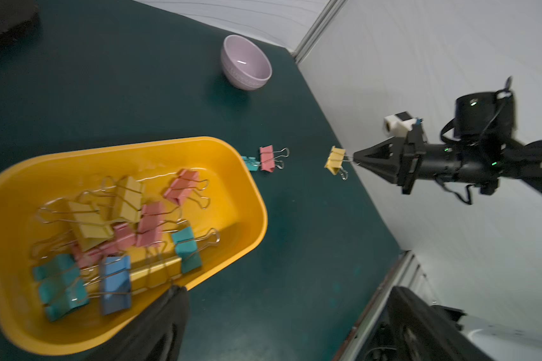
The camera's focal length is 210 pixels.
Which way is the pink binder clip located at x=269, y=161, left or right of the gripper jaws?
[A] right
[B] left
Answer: [B]
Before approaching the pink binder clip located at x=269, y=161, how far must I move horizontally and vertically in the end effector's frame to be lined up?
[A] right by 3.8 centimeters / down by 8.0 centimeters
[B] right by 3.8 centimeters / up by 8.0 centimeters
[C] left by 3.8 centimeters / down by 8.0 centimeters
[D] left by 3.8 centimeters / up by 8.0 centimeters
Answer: [C]
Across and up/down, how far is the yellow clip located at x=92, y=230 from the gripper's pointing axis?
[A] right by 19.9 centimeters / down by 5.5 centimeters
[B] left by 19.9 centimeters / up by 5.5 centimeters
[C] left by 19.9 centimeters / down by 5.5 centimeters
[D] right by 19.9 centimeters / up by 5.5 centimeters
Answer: [C]
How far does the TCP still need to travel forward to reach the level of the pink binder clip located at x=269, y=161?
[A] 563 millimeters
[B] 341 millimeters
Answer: [B]
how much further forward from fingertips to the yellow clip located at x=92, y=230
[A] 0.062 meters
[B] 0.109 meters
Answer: [B]
